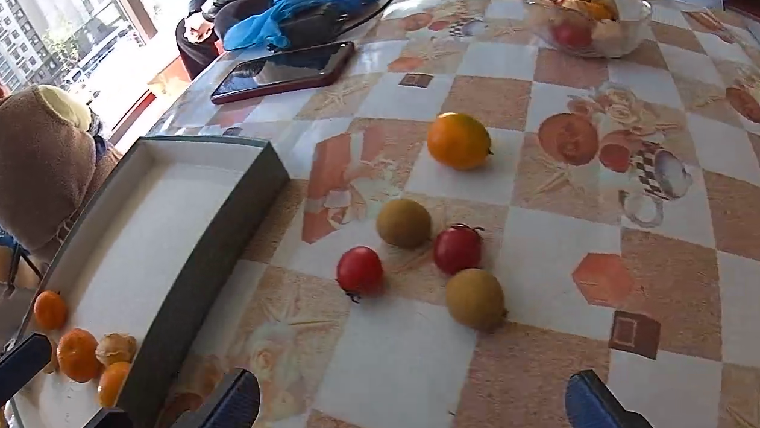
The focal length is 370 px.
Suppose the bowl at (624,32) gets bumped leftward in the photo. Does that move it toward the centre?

yes

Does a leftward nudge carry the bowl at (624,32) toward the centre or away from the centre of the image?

toward the centre

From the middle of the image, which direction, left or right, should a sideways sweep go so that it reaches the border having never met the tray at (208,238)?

right

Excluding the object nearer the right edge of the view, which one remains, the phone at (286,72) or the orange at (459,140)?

the phone

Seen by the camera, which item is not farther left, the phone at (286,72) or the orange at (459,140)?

the orange

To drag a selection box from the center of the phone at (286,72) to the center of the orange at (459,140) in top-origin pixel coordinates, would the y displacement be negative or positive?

positive

